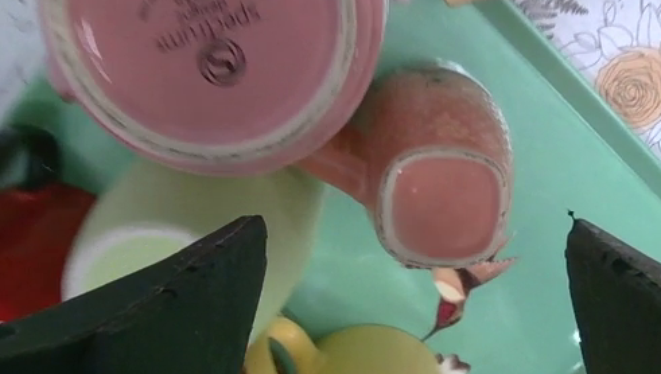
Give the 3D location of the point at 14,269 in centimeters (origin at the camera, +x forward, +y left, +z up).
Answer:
(23.7, 11.6, -3.0)

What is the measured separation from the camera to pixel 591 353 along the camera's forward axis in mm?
118

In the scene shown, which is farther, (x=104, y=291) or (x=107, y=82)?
(x=107, y=82)

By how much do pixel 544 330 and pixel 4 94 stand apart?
11.30 inches

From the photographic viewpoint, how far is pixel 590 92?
0.778 feet

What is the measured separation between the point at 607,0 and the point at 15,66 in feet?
0.88

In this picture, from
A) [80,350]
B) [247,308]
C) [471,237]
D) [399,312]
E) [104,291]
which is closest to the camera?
[80,350]

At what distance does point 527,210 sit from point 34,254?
21.3 centimetres

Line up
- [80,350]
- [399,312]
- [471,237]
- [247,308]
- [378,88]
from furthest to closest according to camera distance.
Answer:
[399,312] → [378,88] → [471,237] → [247,308] → [80,350]

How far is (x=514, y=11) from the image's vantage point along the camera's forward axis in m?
0.23

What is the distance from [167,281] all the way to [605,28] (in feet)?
0.74

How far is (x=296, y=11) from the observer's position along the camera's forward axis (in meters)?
0.14

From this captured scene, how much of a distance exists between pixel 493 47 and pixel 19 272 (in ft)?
0.69

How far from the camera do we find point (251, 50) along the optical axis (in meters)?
0.15

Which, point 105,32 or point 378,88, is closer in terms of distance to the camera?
point 105,32

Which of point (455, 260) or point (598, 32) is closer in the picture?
point (455, 260)

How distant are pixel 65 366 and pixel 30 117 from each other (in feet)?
0.76

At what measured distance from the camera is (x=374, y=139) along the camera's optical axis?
0.20 metres

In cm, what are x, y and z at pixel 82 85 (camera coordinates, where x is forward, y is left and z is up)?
(15.3, 6.0, 2.6)

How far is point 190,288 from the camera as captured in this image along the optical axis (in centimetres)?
10.7

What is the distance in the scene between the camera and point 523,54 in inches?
9.78

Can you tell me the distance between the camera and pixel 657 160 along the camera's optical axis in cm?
24.5

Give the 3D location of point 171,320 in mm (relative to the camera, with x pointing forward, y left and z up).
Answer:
(100, 25, -22)
